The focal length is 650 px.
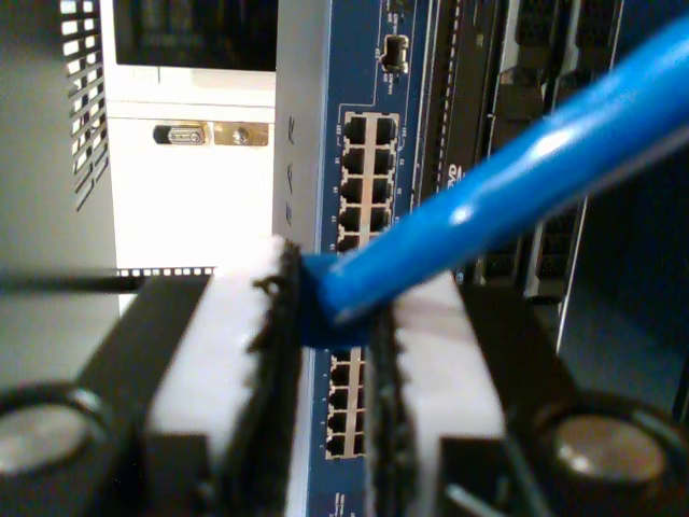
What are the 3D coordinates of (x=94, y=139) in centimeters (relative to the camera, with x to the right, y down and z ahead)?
(-22.3, -10.1, 57.1)

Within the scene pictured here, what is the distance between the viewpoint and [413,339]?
0.077 metres

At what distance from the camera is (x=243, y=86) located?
2.789 m

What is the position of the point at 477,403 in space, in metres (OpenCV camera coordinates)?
(0.012, 0.015, 0.065)

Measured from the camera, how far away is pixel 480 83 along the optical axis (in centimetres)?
29.3

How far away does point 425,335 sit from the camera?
78 millimetres

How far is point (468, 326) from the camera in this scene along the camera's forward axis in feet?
0.263

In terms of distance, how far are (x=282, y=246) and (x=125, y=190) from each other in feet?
9.201

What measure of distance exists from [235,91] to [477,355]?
112.04 inches

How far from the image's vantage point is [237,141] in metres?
2.832

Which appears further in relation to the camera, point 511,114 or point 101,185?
point 101,185

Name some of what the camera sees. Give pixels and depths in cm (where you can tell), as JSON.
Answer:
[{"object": "switch", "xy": [365, 172], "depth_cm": 30.7}, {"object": "cable", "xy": [505, 204]}]

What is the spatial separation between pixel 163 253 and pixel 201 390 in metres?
2.837

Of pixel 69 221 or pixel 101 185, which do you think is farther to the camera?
pixel 101 185

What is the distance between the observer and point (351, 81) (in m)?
0.291

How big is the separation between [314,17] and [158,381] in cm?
27.2

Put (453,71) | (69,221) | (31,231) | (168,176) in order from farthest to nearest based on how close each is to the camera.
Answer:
(168,176) → (69,221) → (31,231) → (453,71)

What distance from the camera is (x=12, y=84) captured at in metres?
0.343
